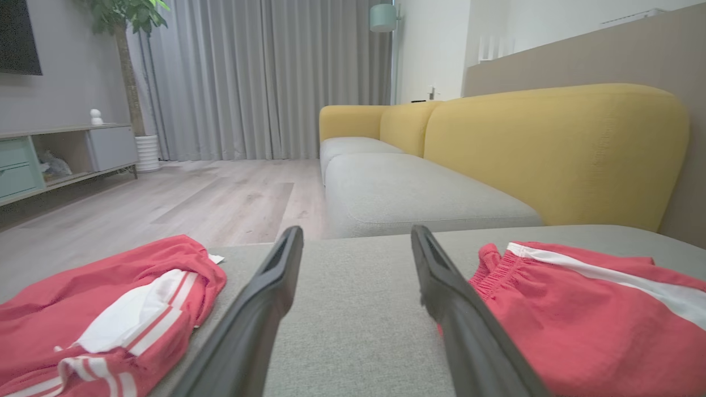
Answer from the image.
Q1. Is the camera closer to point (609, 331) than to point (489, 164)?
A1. Yep

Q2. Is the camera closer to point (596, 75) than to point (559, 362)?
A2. Nope

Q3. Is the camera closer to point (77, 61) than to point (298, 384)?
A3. Nope

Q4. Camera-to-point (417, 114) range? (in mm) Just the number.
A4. 1828

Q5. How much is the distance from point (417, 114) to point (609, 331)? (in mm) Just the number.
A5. 1757

